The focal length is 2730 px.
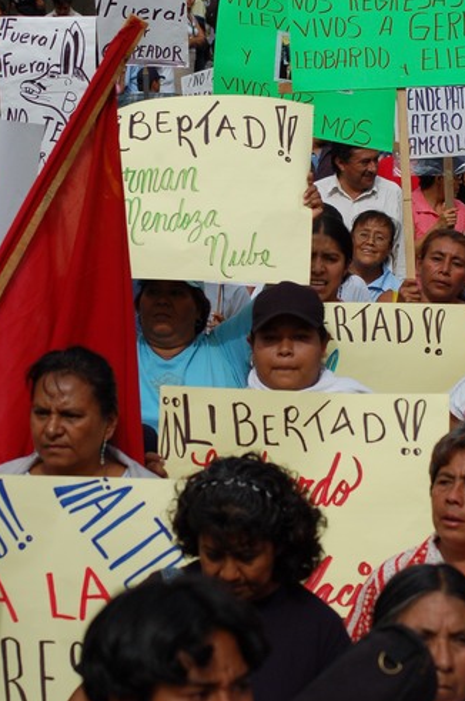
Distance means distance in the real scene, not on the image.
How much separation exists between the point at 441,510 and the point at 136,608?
2.46m

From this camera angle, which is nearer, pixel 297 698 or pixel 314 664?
pixel 297 698

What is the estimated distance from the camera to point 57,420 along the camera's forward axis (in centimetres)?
724

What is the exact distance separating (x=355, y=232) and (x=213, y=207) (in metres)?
2.05

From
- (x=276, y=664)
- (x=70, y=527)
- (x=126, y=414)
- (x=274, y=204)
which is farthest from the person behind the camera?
(x=274, y=204)

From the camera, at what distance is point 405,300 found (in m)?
11.1

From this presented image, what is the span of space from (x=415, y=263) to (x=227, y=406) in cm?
395

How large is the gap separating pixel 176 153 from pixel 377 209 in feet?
10.8

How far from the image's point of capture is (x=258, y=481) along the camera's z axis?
227 inches

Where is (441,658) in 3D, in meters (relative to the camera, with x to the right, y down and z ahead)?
(0.39, 0.58, 5.12)

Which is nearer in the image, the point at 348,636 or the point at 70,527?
the point at 348,636

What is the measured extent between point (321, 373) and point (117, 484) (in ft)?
6.42

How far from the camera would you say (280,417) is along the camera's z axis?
8185 mm

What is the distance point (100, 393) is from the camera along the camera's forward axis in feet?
24.1

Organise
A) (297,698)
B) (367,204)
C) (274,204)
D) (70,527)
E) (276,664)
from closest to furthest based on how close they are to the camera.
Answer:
(297,698)
(276,664)
(70,527)
(274,204)
(367,204)

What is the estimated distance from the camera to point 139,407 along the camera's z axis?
26.7 ft

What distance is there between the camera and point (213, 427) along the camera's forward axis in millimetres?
8282

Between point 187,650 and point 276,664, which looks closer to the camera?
point 187,650

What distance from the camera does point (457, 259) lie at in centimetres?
1085

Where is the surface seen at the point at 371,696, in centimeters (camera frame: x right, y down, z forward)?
(18, 44, 351)

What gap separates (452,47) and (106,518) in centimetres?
588

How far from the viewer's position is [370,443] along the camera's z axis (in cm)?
798

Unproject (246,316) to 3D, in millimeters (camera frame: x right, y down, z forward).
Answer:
(47, -119, 9534)
